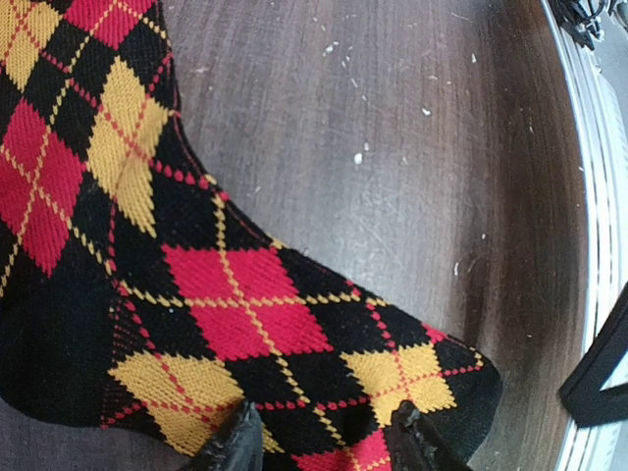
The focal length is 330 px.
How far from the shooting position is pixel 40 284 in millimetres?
71

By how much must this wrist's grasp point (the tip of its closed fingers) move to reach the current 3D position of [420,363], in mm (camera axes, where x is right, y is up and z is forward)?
(34, 11, 16)

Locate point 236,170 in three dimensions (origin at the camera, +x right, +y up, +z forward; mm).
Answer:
(-28, 24, 103)

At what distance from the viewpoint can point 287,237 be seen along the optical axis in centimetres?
10.7

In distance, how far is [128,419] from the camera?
0.257 ft

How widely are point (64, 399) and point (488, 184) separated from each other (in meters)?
0.188

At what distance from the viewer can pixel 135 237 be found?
84mm

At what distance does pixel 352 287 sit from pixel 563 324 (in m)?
0.153

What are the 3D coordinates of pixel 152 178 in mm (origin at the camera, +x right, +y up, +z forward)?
(-50, 20, 87)

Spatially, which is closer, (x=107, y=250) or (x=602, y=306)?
(x=107, y=250)

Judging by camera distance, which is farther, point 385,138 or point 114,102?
point 385,138

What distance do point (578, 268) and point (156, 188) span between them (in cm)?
23.4

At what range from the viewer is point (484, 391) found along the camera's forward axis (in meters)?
0.123

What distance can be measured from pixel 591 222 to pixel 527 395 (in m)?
0.135

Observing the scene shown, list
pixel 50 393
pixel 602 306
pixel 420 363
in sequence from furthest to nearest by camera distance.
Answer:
pixel 602 306
pixel 420 363
pixel 50 393

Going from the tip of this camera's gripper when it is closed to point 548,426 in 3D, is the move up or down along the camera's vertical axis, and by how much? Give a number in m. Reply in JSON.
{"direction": "down", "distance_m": 0.060}

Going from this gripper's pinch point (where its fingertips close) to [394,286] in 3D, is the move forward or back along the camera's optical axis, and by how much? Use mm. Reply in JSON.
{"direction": "forward", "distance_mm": 26}

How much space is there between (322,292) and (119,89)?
0.302ft

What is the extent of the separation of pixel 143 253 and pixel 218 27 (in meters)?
0.089

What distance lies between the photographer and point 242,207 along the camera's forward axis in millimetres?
103

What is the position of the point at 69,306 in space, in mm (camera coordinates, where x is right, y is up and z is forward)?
(-72, -17, 74)

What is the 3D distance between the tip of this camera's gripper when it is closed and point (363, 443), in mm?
21

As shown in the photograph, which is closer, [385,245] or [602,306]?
[385,245]

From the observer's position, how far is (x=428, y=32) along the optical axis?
0.469 feet

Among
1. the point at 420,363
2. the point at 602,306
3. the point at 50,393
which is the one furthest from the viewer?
the point at 602,306

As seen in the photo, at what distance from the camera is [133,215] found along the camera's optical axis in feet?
0.275

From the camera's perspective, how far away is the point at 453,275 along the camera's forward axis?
130 millimetres
